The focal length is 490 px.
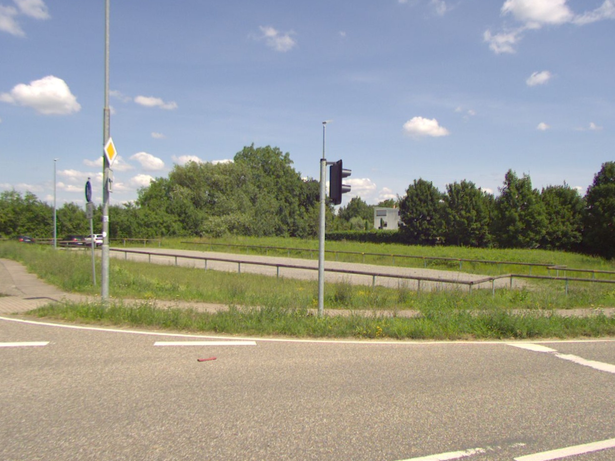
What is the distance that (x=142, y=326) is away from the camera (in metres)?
8.34

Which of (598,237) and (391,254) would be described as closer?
(391,254)

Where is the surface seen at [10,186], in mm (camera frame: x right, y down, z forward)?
(-35635, -5075, 58618)

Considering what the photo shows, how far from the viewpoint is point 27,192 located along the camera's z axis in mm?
57622

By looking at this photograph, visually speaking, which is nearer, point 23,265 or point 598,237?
point 23,265

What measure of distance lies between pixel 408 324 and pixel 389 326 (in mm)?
350

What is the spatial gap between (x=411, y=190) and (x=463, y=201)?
12.1 m

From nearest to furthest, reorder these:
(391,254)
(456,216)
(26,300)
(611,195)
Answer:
(26,300) → (391,254) → (611,195) → (456,216)

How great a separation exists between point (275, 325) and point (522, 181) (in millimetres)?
60276

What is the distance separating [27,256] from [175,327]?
16133mm

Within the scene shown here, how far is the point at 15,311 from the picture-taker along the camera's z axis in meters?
9.34

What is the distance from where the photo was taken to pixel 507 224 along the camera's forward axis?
6144cm

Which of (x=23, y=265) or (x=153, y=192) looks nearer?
(x=23, y=265)

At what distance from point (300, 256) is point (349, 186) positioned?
3933 centimetres

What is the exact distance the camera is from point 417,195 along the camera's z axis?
7777cm

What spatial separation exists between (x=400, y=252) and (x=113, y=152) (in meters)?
41.0

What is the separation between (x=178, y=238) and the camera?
231 ft

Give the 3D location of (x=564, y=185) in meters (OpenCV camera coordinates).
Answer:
(33.87, -5.62, 66.29)

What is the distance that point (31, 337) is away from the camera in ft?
23.5

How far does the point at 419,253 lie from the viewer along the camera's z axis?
46888mm

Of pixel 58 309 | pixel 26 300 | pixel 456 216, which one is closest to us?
pixel 58 309

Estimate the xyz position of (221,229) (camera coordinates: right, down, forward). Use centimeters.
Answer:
(-1310, -7, 7539)

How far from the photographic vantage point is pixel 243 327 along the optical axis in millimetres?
8264
